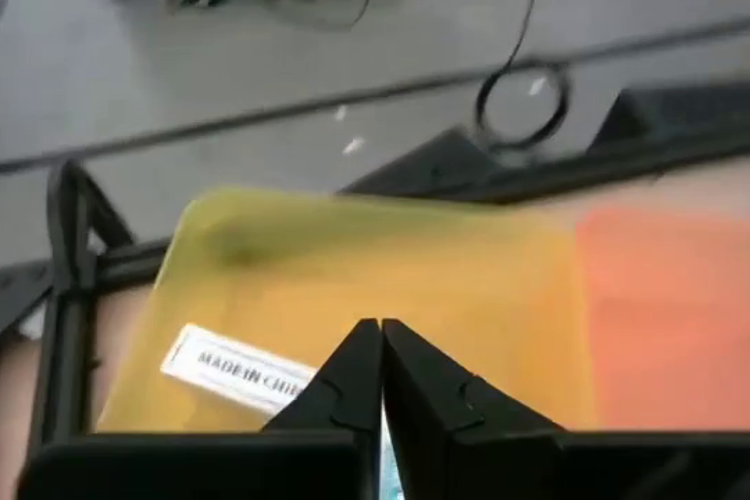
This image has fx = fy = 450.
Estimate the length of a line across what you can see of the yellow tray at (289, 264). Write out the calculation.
True size ≈ 19.6 cm
Edge pixels: (146, 310), (582, 310)
Apparent size = 582 - 146 = 436 px
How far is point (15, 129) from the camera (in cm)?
163.8
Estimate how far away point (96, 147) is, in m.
1.563
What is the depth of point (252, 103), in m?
1.642
